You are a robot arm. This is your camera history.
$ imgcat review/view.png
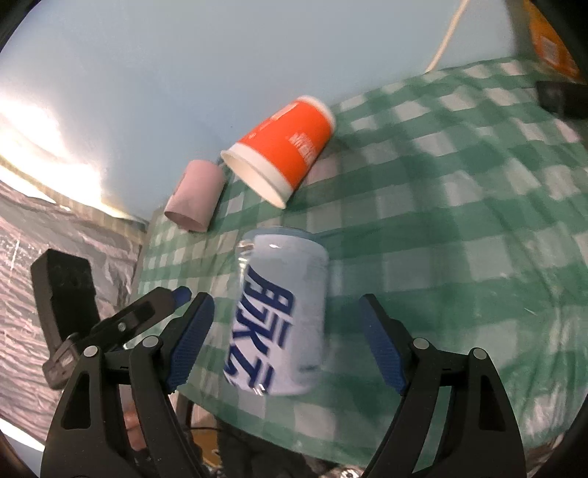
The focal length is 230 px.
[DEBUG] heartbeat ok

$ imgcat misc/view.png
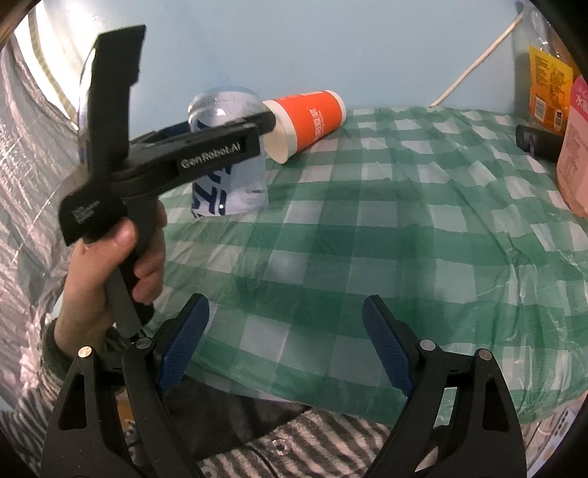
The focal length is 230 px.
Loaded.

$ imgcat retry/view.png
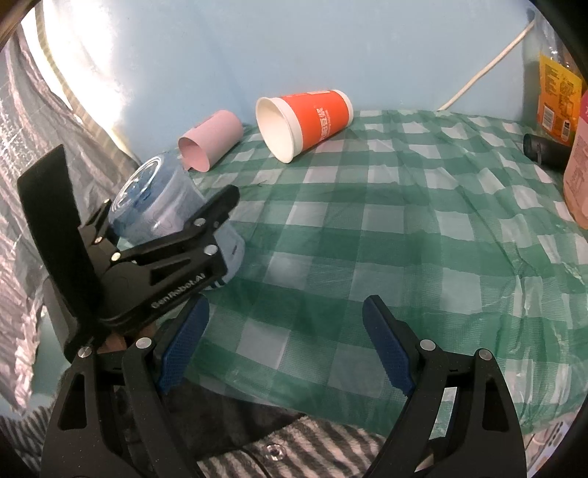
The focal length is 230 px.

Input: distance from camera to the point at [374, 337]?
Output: approx. 9.3 centimeters
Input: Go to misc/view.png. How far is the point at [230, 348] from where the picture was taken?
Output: approx. 15.8 centimeters
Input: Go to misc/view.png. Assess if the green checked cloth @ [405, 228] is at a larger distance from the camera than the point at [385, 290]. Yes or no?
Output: yes
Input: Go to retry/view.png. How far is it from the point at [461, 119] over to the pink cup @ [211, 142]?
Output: approx. 38.1 centimeters
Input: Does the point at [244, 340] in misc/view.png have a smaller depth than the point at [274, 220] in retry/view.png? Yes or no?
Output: yes
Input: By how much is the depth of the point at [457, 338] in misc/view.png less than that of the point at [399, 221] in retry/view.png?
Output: 6.9 centimeters
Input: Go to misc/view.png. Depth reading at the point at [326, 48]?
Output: approx. 25.1 centimeters
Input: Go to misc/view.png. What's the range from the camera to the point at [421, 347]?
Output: approx. 6.8 centimeters
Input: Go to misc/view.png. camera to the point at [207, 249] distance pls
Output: approx. 23.7 centimeters
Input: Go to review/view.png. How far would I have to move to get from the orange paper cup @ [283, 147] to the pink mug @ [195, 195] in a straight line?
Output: approx. 16.4 centimeters
